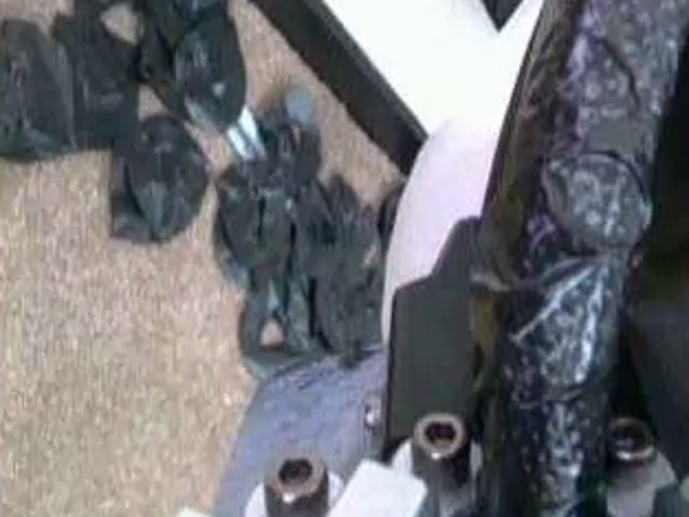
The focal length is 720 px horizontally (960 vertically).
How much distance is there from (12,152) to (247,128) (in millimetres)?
171

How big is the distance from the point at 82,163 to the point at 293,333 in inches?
7.51

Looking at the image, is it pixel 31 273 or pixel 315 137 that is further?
pixel 315 137

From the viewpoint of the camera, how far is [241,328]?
543 millimetres

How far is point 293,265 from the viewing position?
0.58 m

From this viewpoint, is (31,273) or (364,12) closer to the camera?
(31,273)

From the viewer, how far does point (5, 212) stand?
0.42 metres

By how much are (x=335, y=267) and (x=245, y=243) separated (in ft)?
0.30

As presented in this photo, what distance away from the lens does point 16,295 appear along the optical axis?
0.43 m

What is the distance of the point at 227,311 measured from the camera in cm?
53.5

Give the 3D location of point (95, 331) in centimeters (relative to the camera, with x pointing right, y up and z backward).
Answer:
(-15.2, -3.4, -46.2)

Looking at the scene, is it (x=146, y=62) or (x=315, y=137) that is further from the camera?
(x=315, y=137)

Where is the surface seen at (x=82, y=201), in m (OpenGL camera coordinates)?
(-0.158, 0.026, -0.457)

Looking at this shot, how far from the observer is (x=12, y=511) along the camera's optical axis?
0.42 metres

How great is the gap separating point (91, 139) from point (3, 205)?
2.35 inches

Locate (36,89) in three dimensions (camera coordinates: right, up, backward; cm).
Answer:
(-17.5, 7.3, -43.2)

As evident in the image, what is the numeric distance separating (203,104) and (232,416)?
6.71 inches

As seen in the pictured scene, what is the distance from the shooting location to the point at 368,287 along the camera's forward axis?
2.070 ft

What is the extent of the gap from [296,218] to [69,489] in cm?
22.3

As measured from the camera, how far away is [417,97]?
59.5 cm

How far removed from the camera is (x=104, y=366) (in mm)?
465
